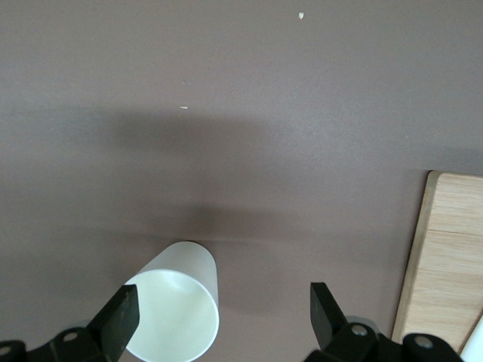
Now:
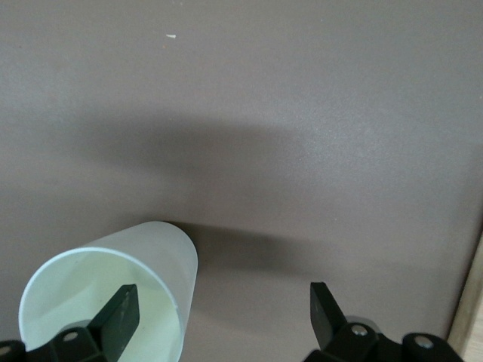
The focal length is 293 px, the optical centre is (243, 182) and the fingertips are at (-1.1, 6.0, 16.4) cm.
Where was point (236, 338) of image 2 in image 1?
[248, 321]
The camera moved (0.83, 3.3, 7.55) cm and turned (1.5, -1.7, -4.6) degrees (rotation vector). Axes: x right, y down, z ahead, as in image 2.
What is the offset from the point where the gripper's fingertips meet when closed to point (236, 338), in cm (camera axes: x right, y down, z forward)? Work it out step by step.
In image 1: (248, 321)
Lens distortion: small
Corrected for the turn = (248, 321) rotated by (-1.5, 1.7, 4.6) degrees = (245, 331)
Parallax in x = 245 - 236 = 9 px, too small to triangulate
Depth: about 21.5 cm
Right of the camera: about -0.5 cm
Down from the camera: about 11.6 cm
Offset = (right, down, depth) - fingertips = (-0.5, 11.6, 21.5) - (-1.1, 6.0, 16.4) = (0.6, 5.6, 5.1) cm
Between the fingers? no
